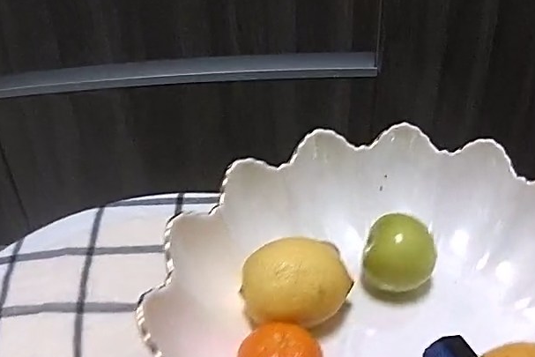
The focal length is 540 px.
- Scanning the photo from right to left, which object comes up first: the lemon @ column 294, row 281 or the green fruit @ column 398, row 252?
= the green fruit
- If a zoomed-in crop is centered on the green fruit @ column 398, row 252 and I want it on the lemon @ column 294, row 281 instead, which way do I slide the crop, right or left?
= left
